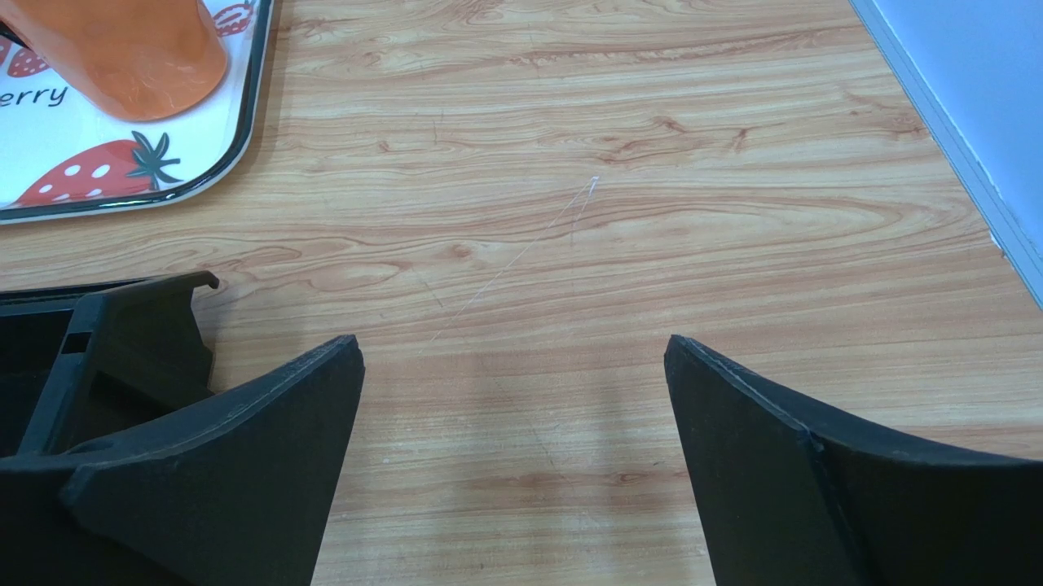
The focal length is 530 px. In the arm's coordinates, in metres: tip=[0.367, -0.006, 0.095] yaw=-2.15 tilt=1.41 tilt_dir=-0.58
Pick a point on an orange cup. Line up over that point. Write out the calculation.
Orange cup: at (135, 51)
Where the gripper would land: (520, 429)
Error right in the picture ≈ -0.195 m
Error up in the picture ≈ 0.179 m
Picture right, in the arm's axes = (cos(yaw), sin(yaw)) = (cos(-2.15), sin(-2.15)) = (-0.547, -0.837)
Picture up, in the arm's axes = (-sin(yaw), cos(yaw)) = (0.837, -0.547)
Move = error right * picture right + error up * picture up = -0.195 * (-0.547, -0.837) + 0.179 * (0.837, -0.547) = (0.256, 0.065) m
New position = tip + move = (0.367, -0.006) + (0.256, 0.065) = (0.623, 0.059) m
Length of the move = sqrt(0.256^2 + 0.065^2) = 0.264 m
Lined up before moving (within 0.02 m)? 0.264 >= 0.02, so no
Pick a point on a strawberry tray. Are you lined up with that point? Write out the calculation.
Strawberry tray: at (88, 163)
Where the gripper would land: (520, 429)
Error right in the picture ≈ -0.240 m
Error up in the picture ≈ 0.146 m
Picture right, in the arm's axes = (cos(yaw), sin(yaw)) = (cos(-2.15), sin(-2.15)) = (-0.547, -0.837)
Picture up, in the arm's axes = (-sin(yaw), cos(yaw)) = (0.837, -0.547)
Move = error right * picture right + error up * picture up = -0.240 * (-0.547, -0.837) + 0.146 * (0.837, -0.547) = (0.253, 0.121) m
New position = tip + move = (0.367, -0.006) + (0.253, 0.121) = (0.620, 0.115) m
Length of the move = sqrt(0.253^2 + 0.121^2) = 0.280 m
Lined up (within 0.02 m)? 0.280 >= 0.02, so no
